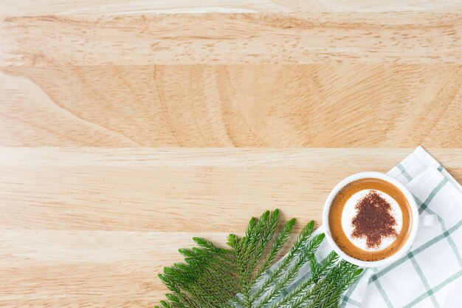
The straight-line distance between the white ceramic cup located at (414, 219) and the coffee foam located at (353, 211) is 5.3 centimeters.
Side to side, the width of the coffee foam located at (353, 211) is about 5.4 centimeters.
Edge to edge, the white ceramic cup located at (414, 219) spans 8.2 centimeters.
The physical width of the coffee in cup located at (370, 219) comes out to 7.4 centimeters.
